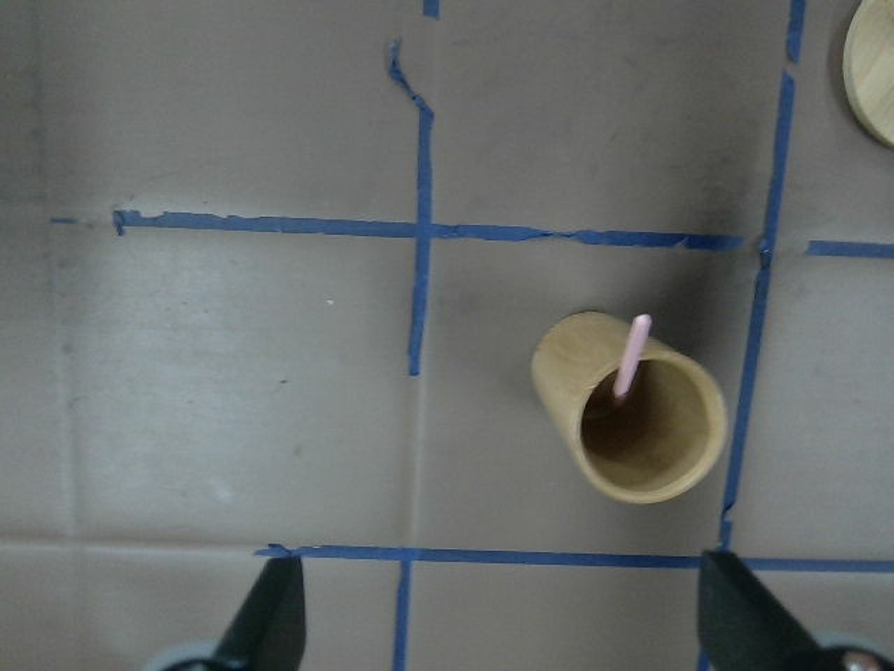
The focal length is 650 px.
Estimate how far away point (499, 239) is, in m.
0.441
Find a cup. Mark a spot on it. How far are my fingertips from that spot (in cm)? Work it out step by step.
Where the fingertips would meet: at (499, 574), depth ≈ 16.0 cm
Cup: at (644, 448), depth ≈ 39.8 cm
Ahead = object depth - fingertip depth = 39.8 - 16.0 = 23.8 cm
Right of the fingertips ≈ 10.6 cm
Down from the fingertips ≈ 1.2 cm
Distance = √(ahead² + right² + down²) = √(23.8² + 10.6² + 1.2²) = 26.1 cm
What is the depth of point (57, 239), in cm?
43.4
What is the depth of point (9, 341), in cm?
44.8
